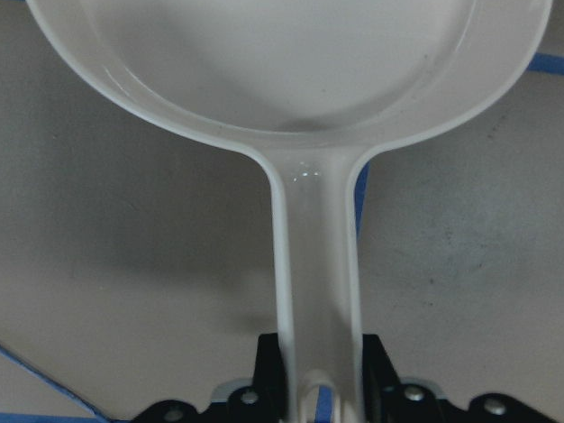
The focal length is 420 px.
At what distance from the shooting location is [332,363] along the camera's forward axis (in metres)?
0.141

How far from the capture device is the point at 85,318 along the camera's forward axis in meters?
0.237

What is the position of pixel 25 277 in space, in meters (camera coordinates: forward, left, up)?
(0.231, 0.141, -0.036)

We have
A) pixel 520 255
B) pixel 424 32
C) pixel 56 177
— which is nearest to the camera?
pixel 424 32

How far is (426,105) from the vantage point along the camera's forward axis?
0.179 metres

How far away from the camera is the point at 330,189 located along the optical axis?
0.149 m

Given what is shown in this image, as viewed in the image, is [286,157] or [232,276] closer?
[286,157]

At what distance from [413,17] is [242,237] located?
142 mm

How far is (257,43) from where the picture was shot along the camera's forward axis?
19.8 centimetres

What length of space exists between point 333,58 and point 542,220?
6.25 inches

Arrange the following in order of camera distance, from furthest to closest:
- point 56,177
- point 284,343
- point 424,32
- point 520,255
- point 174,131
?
point 520,255
point 56,177
point 424,32
point 174,131
point 284,343

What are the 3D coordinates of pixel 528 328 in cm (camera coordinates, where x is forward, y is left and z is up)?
(25.6, -15.3, -7.3)

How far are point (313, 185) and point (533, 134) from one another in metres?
0.163

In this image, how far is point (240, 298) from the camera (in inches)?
9.48

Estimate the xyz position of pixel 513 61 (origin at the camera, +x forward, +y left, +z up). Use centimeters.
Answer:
(16.4, -9.1, 5.9)

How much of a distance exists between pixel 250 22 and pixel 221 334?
16.8 cm

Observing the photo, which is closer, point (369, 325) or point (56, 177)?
point (56, 177)

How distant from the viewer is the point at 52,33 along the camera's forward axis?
146mm

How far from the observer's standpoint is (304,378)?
13.8 cm

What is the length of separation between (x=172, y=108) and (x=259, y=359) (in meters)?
0.110

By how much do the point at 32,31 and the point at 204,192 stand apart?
0.384 feet

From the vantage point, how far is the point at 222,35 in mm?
195
